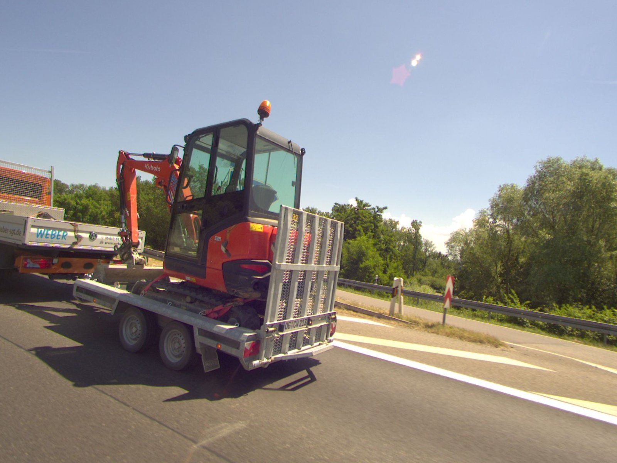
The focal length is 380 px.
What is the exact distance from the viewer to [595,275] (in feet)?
91.3

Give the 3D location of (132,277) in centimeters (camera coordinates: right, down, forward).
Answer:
(-298, 76, 636)

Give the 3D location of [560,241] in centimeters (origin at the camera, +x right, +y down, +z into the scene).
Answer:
(1894, 76, 2884)

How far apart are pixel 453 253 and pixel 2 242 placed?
34211 mm

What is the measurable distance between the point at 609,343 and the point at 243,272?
1371 cm

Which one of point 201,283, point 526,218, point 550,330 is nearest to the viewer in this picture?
point 201,283

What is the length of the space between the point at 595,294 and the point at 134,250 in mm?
36858

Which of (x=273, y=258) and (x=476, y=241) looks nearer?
(x=273, y=258)

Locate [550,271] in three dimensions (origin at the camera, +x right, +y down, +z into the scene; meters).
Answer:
(18.38, 2.93, 29.12)

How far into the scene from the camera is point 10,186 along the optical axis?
24.7 ft

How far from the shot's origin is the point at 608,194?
28313mm

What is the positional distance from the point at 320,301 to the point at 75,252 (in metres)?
3.85

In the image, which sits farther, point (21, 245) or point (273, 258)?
point (21, 245)

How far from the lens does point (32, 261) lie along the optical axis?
18.8ft

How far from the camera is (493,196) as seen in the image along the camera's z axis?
133 feet

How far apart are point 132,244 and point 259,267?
10.1ft

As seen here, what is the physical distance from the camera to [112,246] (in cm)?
579

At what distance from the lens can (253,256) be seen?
412cm

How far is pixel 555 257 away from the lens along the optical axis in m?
28.0

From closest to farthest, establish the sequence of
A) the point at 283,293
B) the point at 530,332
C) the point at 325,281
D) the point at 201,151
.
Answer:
the point at 325,281 < the point at 283,293 < the point at 201,151 < the point at 530,332

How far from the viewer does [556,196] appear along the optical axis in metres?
30.4

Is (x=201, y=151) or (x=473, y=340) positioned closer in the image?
(x=201, y=151)

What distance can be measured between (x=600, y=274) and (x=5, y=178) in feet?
135
